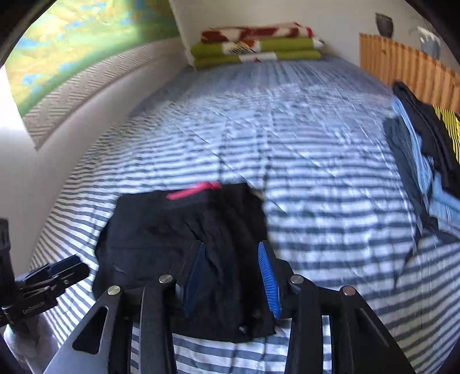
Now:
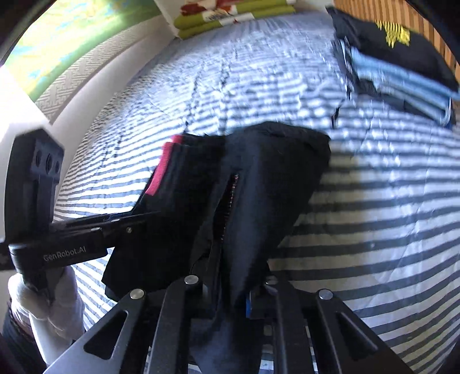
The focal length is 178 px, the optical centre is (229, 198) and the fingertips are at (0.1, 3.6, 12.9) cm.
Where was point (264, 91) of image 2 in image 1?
[326, 216]
